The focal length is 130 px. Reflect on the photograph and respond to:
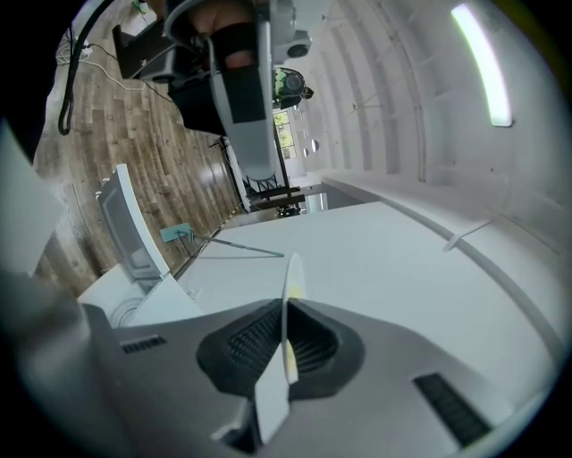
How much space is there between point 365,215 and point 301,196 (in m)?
1.59

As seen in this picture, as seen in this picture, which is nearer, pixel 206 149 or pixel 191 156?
pixel 191 156

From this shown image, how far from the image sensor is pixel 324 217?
4.336 ft

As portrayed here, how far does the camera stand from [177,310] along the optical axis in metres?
0.32

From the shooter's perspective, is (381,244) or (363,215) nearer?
(381,244)

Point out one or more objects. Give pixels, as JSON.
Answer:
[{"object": "plate", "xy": [290, 277]}]

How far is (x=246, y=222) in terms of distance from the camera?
2.46m

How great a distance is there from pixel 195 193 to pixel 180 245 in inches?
26.75

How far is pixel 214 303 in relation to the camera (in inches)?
23.96

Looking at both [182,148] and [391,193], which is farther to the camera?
[391,193]

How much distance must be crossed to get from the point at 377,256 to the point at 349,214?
2.227 feet

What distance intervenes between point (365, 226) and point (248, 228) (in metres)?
1.18

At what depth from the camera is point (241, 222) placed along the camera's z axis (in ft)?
7.75

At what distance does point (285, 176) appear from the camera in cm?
254.8

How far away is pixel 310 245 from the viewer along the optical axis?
928mm

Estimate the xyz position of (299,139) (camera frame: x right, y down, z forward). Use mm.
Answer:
(383, -2709, 3595)

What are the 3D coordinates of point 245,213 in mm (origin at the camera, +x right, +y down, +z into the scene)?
(-904, -354, 2847)

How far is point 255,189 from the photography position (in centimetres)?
287.6
